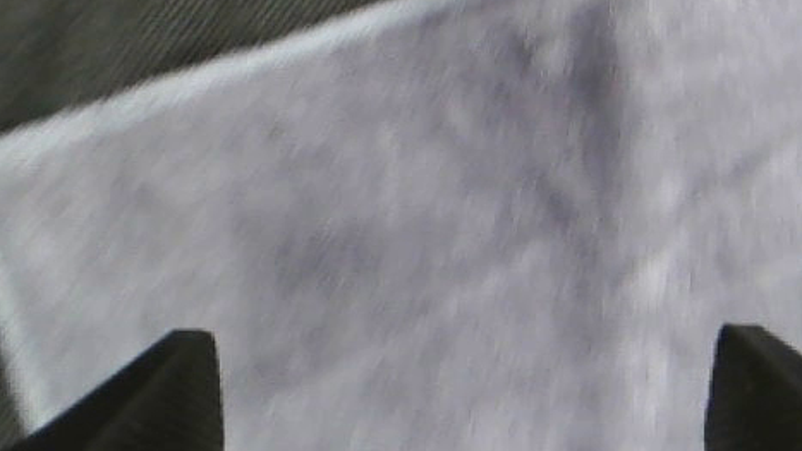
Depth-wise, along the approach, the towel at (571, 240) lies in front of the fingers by 73 millimeters.
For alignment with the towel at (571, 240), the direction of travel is right.
